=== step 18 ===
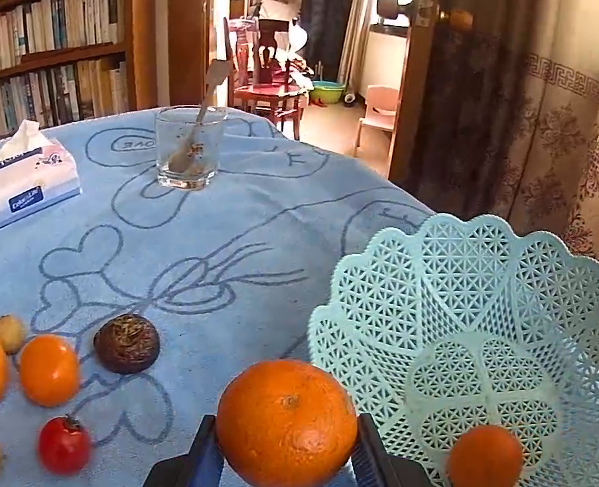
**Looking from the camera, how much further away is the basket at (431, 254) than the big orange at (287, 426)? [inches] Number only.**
6.6

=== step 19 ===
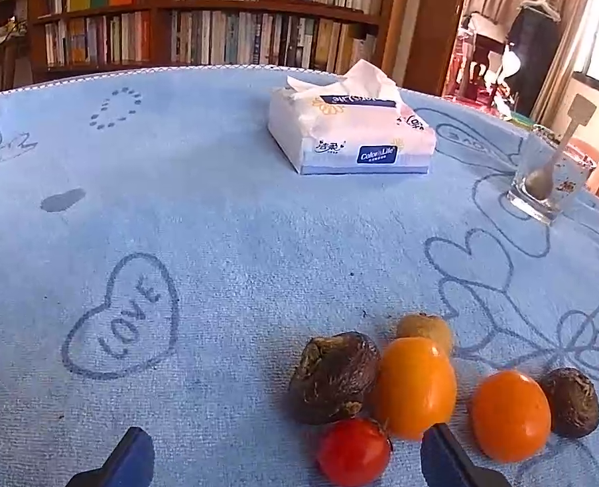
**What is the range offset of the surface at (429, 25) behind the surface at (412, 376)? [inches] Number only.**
40.5

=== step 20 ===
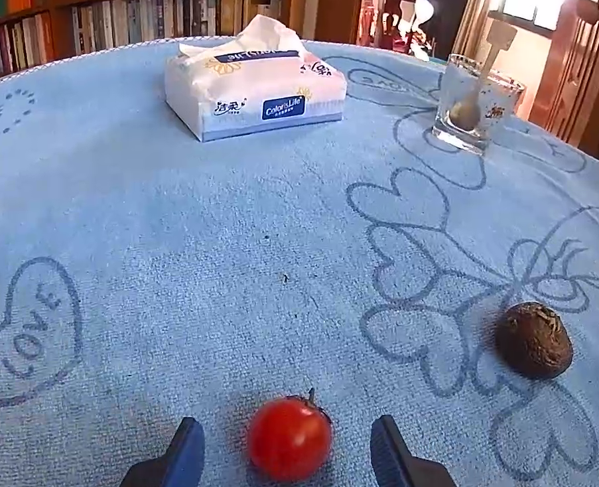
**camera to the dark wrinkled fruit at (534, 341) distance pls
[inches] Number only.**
6.1

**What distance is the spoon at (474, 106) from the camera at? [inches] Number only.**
12.5

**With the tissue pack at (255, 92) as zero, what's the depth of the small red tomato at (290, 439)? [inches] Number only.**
-6.5

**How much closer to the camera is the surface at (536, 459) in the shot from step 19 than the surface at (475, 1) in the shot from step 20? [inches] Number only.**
132.4

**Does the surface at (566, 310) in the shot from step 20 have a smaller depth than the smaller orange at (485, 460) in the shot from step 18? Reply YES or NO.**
NO

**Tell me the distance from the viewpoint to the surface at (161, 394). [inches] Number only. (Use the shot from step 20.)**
5.4

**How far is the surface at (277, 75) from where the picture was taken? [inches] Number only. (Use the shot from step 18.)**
120.6

